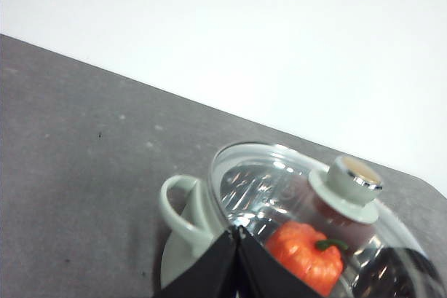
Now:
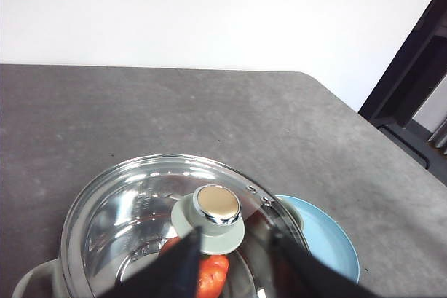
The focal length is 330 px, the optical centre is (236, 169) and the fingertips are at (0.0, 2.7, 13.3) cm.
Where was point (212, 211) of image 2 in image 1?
[356, 173]
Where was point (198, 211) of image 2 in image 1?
[342, 170]
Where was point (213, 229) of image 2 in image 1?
[353, 191]
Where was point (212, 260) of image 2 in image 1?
[332, 251]
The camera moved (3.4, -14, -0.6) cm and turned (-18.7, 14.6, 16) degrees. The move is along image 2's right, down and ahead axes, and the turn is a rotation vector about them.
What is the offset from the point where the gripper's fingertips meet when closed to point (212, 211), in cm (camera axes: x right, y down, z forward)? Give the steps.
Same point in image 1: (356, 173)
Lens distortion: small
Without the rotation = (356, 173) rotated by (18.7, -14.6, -16) degrees = (253, 43)
Disparity in y = 43 - 211 = -168 px
Pixels from centre = 43 - 169 = -126 px
Depth = (focal length × move down - pixels from centre × move ahead) / disparity = (330 × (-14) - (-126) × (-0.6)) / (-168) = (-4620 - 75.6) / (-168) = -4695.6 / (-168) = 28.0 cm
Right of the camera = (x - centre x) × depth / focal length = (212 - 236) × 28.0 / 330 = -2.0 cm
Down from the camera = (y - centre y) × depth / focal length = (211 - 169) × 28.0 / 330 = 3.6 cm
Offset = (right, down, depth) - fingertips = (-2.0, 3.6, 28.0) - (0.0, 2.7, 13.3) = (-2.0, 0.9, 14.7) cm
Between the fingers? no
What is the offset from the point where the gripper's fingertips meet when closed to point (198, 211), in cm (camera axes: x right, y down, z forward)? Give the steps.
Same point in image 1: (342, 170)
Lens distortion: small
Without the rotation = (342, 170) rotated by (18.7, -14.6, -16) degrees = (240, 43)
Disparity in y = 43 - 211 = -168 px
Pixels from centre = 43 - 169 = -126 px
Depth = (focal length × move down - pixels from centre × move ahead) / disparity = (330 × (-14) - (-126) × (-0.6)) / (-168) = (-4620 - 75.6) / (-168) = -4695.6 / (-168) = 28.0 cm
Right of the camera = (x - centre x) × depth / focal length = (198 - 236) × 28.0 / 330 = -3.2 cm
Down from the camera = (y - centre y) × depth / focal length = (211 - 169) × 28.0 / 330 = 3.6 cm
Offset = (right, down, depth) - fingertips = (-3.2, 3.6, 28.0) - (0.0, 2.7, 13.3) = (-3.2, 0.9, 14.7) cm
Between the fingers? no
